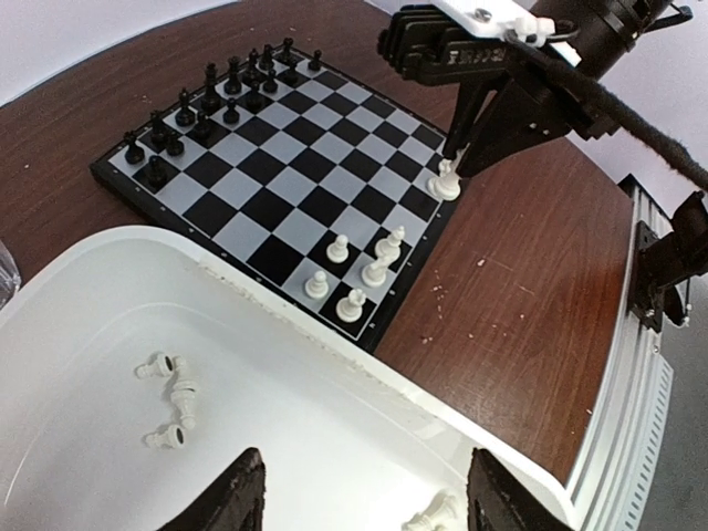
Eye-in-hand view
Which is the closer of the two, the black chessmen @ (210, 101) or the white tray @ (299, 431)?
white tray
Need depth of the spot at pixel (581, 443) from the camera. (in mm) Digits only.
282
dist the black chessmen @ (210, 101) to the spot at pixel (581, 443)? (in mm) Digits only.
476
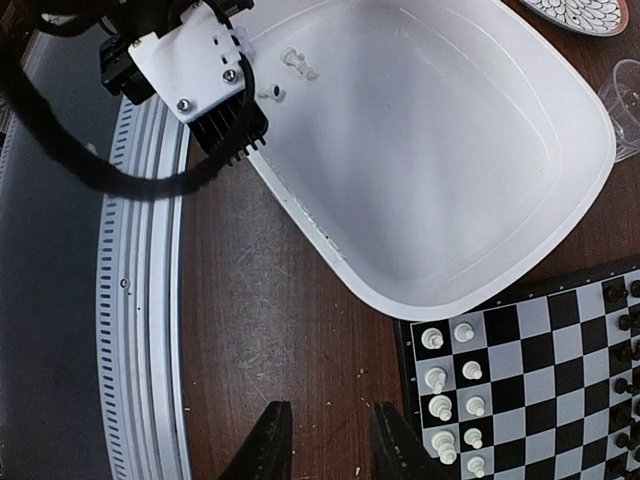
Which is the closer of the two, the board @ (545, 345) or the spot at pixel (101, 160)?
board @ (545, 345)
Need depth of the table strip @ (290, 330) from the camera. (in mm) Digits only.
302
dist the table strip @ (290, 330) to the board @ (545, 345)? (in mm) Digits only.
233
